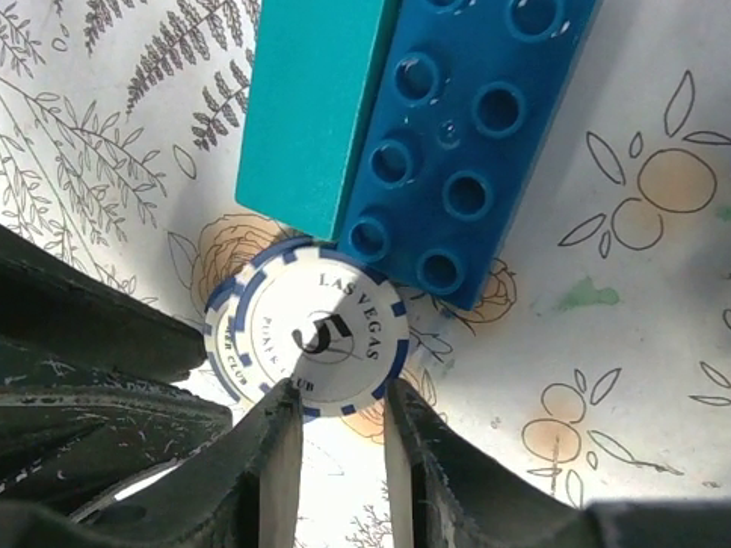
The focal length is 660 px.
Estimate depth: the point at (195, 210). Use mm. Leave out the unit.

166

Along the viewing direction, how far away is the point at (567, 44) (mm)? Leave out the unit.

109

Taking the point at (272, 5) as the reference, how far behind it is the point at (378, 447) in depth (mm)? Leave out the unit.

41

